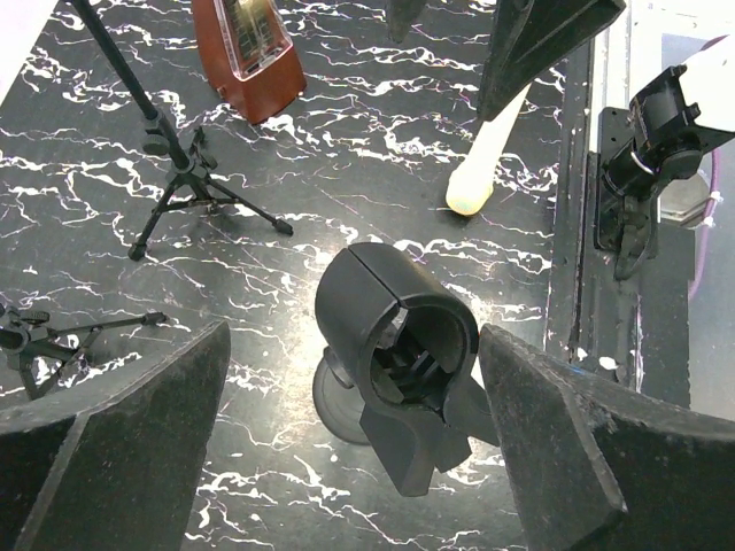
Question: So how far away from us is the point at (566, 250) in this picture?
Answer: The point at (566, 250) sits about 52.0 cm away.

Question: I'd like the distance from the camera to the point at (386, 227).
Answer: Depth: 52.0 cm.

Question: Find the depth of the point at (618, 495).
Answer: 7.1 cm or so.

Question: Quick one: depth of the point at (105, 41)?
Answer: The point at (105, 41) sits about 29.7 cm away.

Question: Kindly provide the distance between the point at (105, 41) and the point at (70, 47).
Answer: Roughly 39.6 cm.

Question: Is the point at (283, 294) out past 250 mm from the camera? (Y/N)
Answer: Y

